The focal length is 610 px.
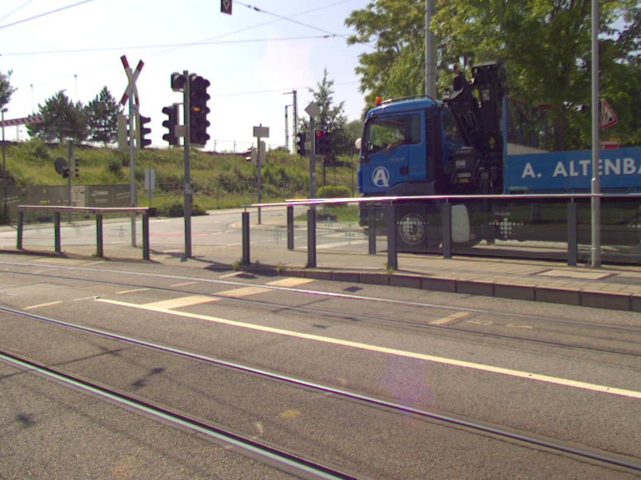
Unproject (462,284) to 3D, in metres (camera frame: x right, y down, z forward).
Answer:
(1.78, 0.54, 7.95)

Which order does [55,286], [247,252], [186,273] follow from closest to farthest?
1. [55,286]
2. [186,273]
3. [247,252]

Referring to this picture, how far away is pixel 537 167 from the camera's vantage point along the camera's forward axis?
10.6 meters

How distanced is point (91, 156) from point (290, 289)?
52.0m

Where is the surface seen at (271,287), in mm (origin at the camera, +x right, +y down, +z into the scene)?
(-734, 677, 9060)

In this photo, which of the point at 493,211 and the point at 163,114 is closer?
the point at 493,211

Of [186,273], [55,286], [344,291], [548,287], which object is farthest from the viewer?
[186,273]

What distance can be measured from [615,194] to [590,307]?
3.76 m

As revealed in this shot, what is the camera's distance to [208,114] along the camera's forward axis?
39.9 feet

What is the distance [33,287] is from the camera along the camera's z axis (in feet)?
30.9

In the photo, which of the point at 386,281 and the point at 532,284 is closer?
the point at 532,284

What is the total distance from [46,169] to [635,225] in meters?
49.1

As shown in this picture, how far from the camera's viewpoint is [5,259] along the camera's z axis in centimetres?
1395

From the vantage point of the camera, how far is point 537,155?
34.5ft

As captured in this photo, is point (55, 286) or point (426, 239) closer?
point (55, 286)

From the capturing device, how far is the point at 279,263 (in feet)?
35.6

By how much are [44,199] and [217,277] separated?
26.9 m

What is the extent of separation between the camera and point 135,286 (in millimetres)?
9317

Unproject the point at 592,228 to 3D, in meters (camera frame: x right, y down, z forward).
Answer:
(4.39, -0.20, 10.26)

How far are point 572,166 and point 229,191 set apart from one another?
164 ft

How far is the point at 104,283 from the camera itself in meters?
9.80

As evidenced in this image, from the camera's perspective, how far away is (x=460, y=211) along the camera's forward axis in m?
11.4

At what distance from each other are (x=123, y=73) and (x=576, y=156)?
9875 mm
